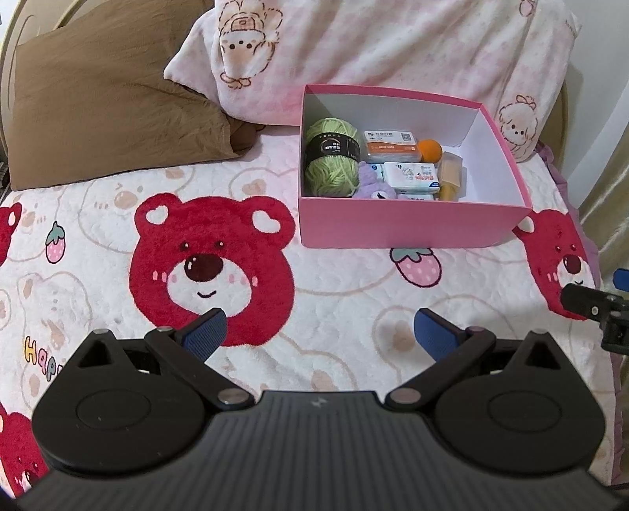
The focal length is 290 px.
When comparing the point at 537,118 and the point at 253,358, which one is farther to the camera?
the point at 537,118

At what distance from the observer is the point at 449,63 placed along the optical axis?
35.8 centimetres

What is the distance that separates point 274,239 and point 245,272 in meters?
0.057

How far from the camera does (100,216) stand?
381 mm

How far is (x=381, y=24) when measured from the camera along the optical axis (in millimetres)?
325

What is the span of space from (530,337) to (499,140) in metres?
0.376

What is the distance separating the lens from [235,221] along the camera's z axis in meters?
0.388

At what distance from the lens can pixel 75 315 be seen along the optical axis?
29.7 cm

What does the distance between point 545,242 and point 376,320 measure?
1.053 feet

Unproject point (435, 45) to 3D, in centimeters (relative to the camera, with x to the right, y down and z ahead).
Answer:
(17.7, -29.4, 34.1)

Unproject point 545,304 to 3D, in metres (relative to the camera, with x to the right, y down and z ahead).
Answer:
(0.335, 0.092, 0.329)

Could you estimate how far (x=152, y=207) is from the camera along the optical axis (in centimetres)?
39.3

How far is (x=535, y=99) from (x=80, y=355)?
618 mm

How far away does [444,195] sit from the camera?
39.1 centimetres

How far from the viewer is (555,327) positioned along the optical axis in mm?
310

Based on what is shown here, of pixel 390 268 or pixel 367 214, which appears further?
pixel 390 268

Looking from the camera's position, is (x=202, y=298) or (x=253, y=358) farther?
(x=202, y=298)

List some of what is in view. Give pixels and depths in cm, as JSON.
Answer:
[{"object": "yellow tube", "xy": [451, 176], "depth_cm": 39.6}, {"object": "pink box", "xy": [409, 226], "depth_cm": 32.4}, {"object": "orange ball", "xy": [429, 150], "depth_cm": 41.6}, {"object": "purple plush toy", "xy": [373, 188], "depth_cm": 35.4}, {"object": "green yarn ball", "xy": [333, 157], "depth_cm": 35.2}, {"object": "brown pillow", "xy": [111, 98], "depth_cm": 34.9}]
